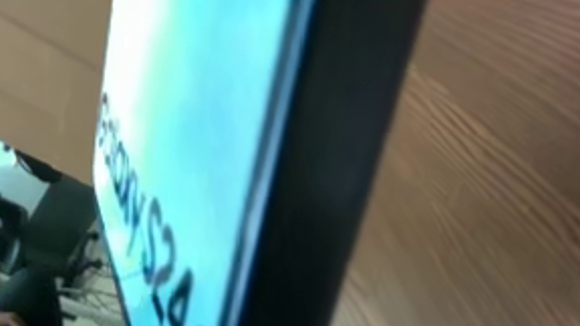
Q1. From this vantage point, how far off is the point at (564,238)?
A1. ~457 mm

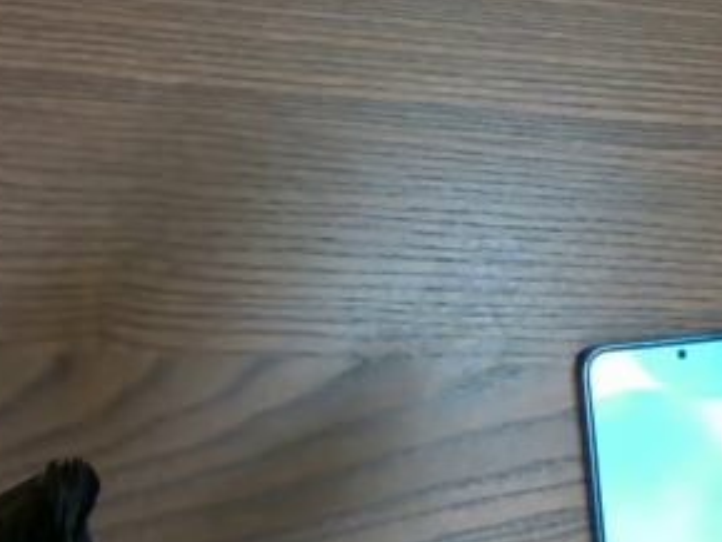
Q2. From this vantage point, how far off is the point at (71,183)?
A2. ~278 mm

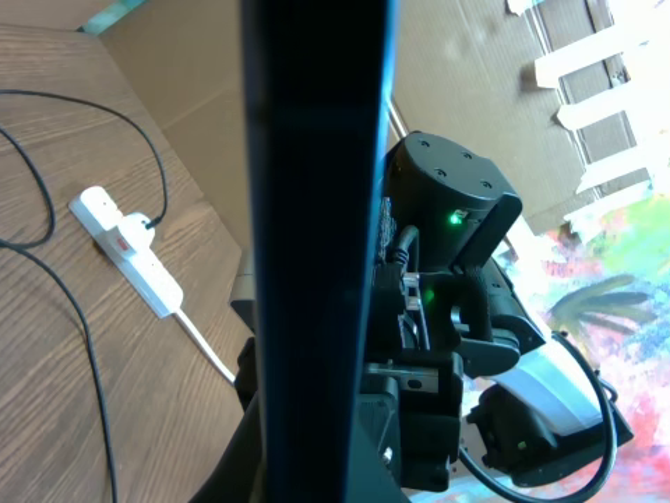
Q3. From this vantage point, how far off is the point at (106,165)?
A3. ~698 mm

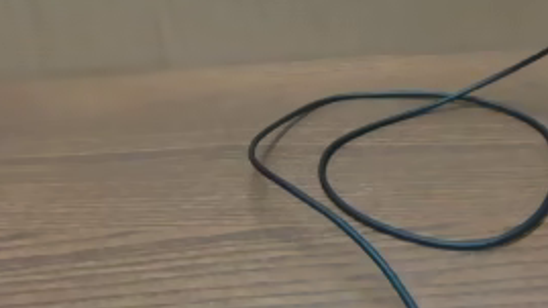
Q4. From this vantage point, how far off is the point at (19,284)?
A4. ~389 mm

